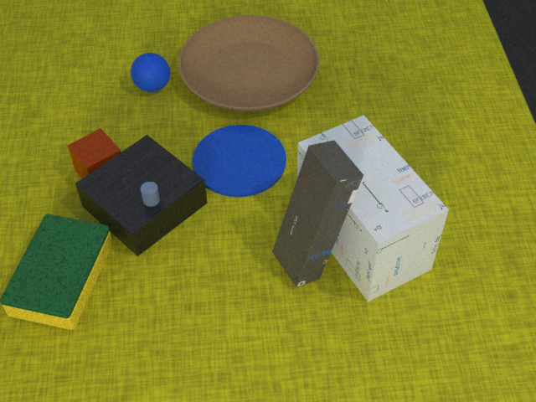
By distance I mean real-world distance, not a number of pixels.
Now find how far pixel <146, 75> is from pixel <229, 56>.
Around 0.110 metres.
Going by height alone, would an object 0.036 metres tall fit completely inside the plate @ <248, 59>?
No.
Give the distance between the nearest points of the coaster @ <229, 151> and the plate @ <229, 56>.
Around 0.014 metres.
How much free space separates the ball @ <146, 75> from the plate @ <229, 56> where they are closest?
Around 0.010 metres.
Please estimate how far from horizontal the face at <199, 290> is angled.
Around 0 deg.
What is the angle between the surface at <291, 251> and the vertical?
Around 15 deg.
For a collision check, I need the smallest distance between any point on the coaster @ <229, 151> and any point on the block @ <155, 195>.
Around 0.013 metres.
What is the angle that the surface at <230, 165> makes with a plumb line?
Around 90 deg.
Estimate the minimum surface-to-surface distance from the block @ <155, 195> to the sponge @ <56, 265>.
Around 0.006 metres.
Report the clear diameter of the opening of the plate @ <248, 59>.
Around 0.151 metres.
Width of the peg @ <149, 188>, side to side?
Around 0.016 metres.
